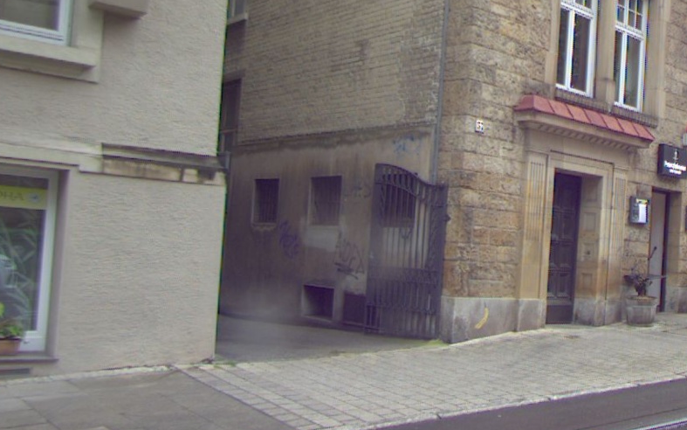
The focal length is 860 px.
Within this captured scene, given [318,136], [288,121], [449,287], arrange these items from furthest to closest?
[288,121] > [318,136] > [449,287]

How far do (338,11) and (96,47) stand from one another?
588 cm

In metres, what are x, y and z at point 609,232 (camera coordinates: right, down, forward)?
(4.22, 0.28, 13.18)

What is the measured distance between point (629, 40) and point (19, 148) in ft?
33.0

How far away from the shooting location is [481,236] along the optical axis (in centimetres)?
1154

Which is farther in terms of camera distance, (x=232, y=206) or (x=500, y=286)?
(x=232, y=206)

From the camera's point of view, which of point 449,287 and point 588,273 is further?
point 588,273

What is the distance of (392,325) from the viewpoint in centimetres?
1212

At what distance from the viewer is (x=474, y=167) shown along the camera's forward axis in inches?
450

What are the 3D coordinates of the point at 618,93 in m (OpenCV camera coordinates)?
(4.59, -1.95, 13.85)

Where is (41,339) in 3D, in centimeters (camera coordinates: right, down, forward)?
(-282, 114, 895)

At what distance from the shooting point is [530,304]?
474 inches

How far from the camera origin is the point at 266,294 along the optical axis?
600 inches

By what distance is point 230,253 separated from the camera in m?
16.6

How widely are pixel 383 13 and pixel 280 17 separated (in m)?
3.26

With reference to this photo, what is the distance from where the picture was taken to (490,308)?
11.7 metres

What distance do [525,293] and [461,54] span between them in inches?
131

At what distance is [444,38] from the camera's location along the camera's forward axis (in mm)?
11562

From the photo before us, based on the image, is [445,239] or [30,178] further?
[445,239]

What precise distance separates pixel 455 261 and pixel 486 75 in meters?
2.47

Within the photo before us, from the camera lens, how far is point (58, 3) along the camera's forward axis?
9062mm

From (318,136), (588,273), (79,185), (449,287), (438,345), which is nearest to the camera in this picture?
(79,185)

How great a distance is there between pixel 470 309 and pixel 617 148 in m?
3.95
